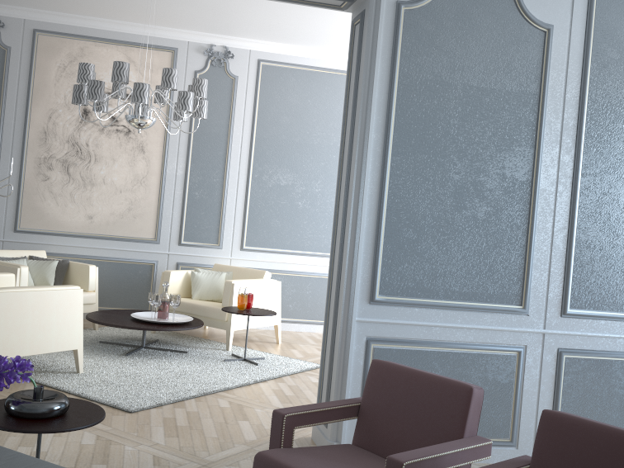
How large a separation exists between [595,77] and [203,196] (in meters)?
4.05

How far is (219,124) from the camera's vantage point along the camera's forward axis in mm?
6893

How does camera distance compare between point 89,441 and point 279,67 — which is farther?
point 279,67

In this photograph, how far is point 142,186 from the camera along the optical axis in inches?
266

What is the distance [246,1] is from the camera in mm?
5608

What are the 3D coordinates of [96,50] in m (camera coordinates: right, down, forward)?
(-1.98, -1.68, 6.61)

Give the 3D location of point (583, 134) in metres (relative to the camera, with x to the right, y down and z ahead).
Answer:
(1.36, -0.50, 3.69)

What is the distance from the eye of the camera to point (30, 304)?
4.27 meters

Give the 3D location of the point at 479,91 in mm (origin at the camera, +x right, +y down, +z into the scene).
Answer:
(813, -696, 3560)

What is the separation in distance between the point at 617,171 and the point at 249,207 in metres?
3.90

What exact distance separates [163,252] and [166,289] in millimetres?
1346

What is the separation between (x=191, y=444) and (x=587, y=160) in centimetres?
240

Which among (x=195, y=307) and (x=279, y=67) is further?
(x=279, y=67)

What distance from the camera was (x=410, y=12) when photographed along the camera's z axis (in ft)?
11.4

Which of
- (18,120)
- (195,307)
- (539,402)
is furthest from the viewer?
(18,120)

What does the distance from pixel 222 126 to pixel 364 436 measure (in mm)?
4719

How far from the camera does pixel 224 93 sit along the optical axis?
6.89m

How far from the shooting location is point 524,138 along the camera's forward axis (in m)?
3.62

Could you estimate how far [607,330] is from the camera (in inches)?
148

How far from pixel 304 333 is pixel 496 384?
360 cm

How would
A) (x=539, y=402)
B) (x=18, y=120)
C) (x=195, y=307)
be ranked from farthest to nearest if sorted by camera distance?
(x=18, y=120)
(x=195, y=307)
(x=539, y=402)

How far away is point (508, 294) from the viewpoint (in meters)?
3.64
